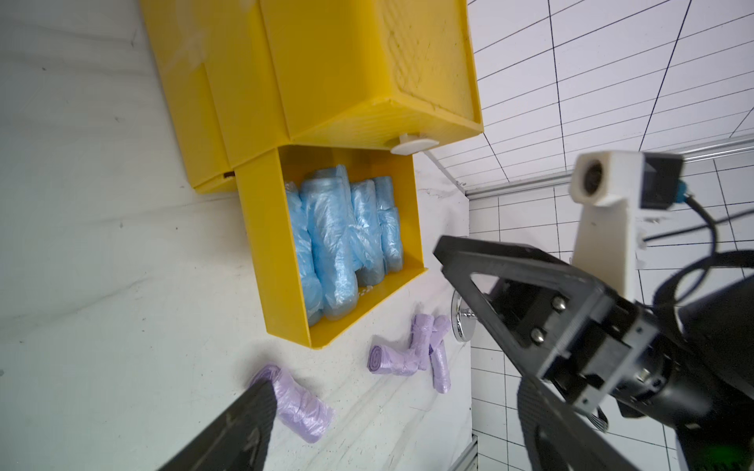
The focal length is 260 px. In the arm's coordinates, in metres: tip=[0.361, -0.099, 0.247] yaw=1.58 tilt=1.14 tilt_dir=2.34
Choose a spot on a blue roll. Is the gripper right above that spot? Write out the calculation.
Blue roll: pixel (326, 205)
Going straight down, the gripper lands at: (155, 336)
Gap right in the image ~ 0.057 m
Gap up in the image ~ 0.096 m
Image right, in the arm's axes = (cos(yaw), sin(yaw)) = (cos(1.58), sin(1.58)) = (-0.009, 1.000)
Image up, in the arm's axes = (-sin(yaw), cos(yaw)) = (-1.000, -0.009)
Move = gap right * image right + gap up * image up = 0.057 * (-0.009, 1.000) + 0.096 * (-1.000, -0.009) = (-0.097, 0.056) m
Goal = tip + move = (0.361, -0.099) + (-0.097, 0.056) = (0.264, -0.043) m
Distance to move = sqrt((-0.097)**2 + 0.056**2) = 0.112 m
Lined up (within 0.02 m)? 0.112 >= 0.02, so no
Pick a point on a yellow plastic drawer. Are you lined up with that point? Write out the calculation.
Yellow plastic drawer: pixel (279, 262)
Going straight down, the gripper lands at: (155, 336)
Gap right in the image ~ 0.029 m
Gap up in the image ~ 0.052 m
Image right, in the arm's axes = (cos(yaw), sin(yaw)) = (cos(1.58), sin(1.58)) = (-0.009, 1.000)
Image up, in the arm's axes = (-sin(yaw), cos(yaw)) = (-1.000, -0.009)
Move = gap right * image right + gap up * image up = 0.029 * (-0.009, 1.000) + 0.052 * (-1.000, -0.009) = (-0.052, 0.029) m
Goal = tip + move = (0.361, -0.099) + (-0.052, 0.029) = (0.309, -0.070) m
Distance to move = sqrt((-0.052)**2 + 0.029**2) = 0.060 m
Lined up (within 0.02 m)? 0.060 >= 0.02, so no
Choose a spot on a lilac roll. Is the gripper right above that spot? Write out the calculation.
Lilac roll: pixel (388, 362)
Going straight down, the gripper lands at: (155, 336)
Gap right in the image ~ 0.290 m
Gap up in the image ~ -0.068 m
Image right, in the arm's axes = (cos(yaw), sin(yaw)) = (cos(1.58), sin(1.58)) = (-0.009, 1.000)
Image up, in the arm's axes = (-sin(yaw), cos(yaw)) = (-1.000, -0.009)
Move = gap right * image right + gap up * image up = 0.290 * (-0.009, 1.000) + (-0.068) * (-1.000, -0.009) = (0.065, 0.291) m
Goal = tip + move = (0.361, -0.099) + (0.065, 0.291) = (0.426, 0.192) m
Distance to move = sqrt(0.065**2 + 0.291**2) = 0.298 m
Lined up (within 0.02 m)? 0.298 >= 0.02, so no
